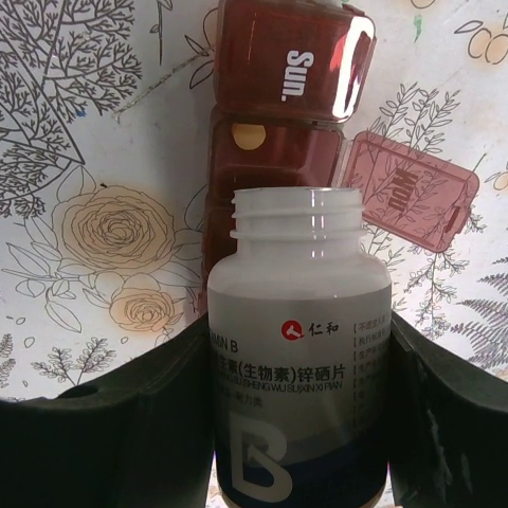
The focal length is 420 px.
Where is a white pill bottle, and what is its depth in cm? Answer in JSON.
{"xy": [300, 302], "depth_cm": 9.2}
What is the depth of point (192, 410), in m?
0.10
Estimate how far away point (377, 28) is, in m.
0.13
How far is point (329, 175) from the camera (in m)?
0.13
